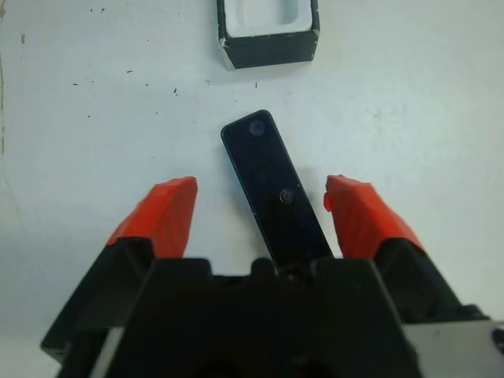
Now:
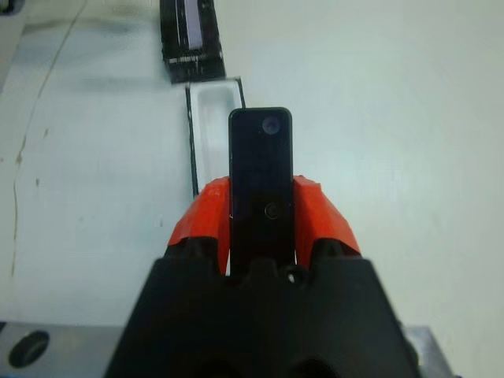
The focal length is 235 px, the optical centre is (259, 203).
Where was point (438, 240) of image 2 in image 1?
out of view
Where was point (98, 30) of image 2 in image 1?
out of view
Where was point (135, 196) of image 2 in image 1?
[140, 47]
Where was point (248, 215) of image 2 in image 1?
moved
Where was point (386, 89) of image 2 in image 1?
out of view
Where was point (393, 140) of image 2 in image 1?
out of view
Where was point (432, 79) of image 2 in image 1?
out of view
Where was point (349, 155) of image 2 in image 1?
out of view
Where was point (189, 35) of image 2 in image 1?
out of view
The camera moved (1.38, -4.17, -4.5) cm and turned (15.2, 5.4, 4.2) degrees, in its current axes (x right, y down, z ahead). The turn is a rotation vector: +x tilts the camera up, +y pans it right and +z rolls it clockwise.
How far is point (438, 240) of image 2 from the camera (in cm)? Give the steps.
Same point in image 1: out of view, so can't triangulate
Estimated depth ≈ 18.3 cm
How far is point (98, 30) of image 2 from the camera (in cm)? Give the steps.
Same point in image 1: out of view, so can't triangulate
Estimated depth ≈ 24.3 cm
